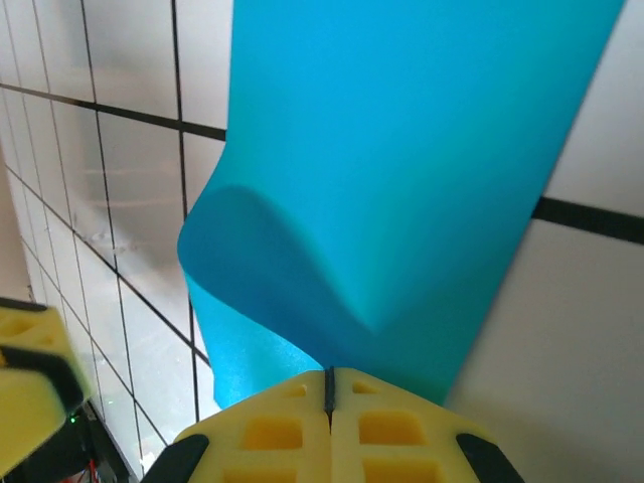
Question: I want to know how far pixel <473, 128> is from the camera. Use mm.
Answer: 71

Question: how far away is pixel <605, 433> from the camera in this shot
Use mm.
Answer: 66

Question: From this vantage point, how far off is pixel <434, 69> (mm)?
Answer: 74

